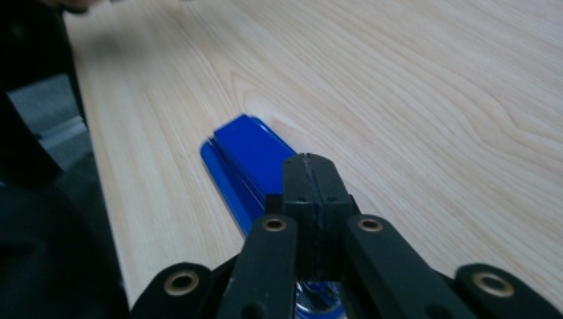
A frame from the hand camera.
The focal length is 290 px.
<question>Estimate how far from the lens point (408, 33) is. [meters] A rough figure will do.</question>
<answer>0.25 m.</answer>
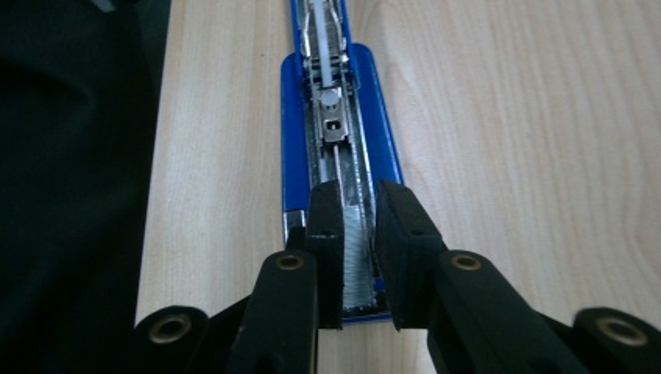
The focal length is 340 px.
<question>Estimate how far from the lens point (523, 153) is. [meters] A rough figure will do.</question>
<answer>0.16 m.</answer>
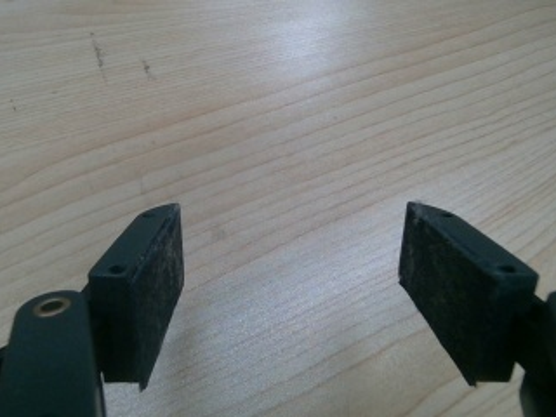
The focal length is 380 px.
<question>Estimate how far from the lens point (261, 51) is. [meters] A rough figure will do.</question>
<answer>0.20 m.</answer>
